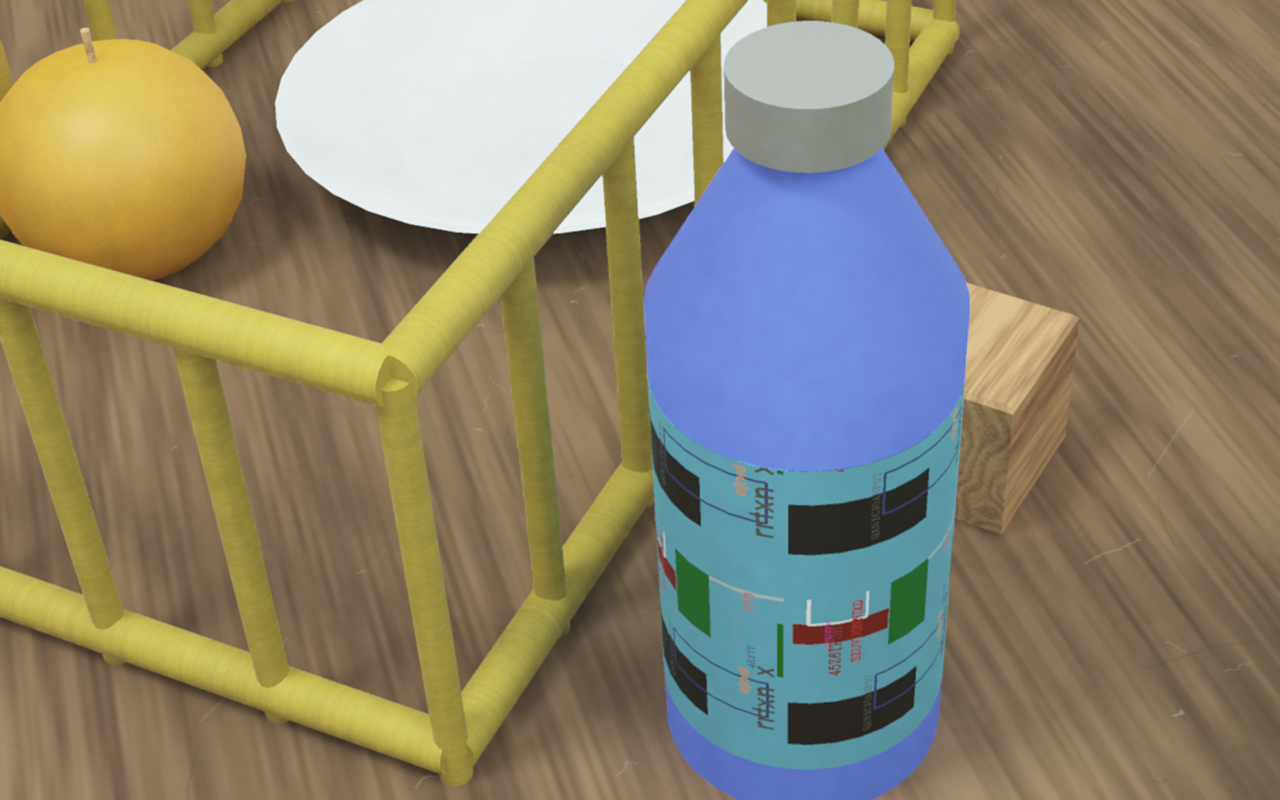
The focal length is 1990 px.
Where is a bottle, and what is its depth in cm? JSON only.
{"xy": [805, 435], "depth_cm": 36.5}
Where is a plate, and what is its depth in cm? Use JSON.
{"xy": [479, 103], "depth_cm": 66.0}
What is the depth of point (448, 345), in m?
0.380
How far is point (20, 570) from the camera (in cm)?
50.6
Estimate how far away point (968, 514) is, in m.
0.500
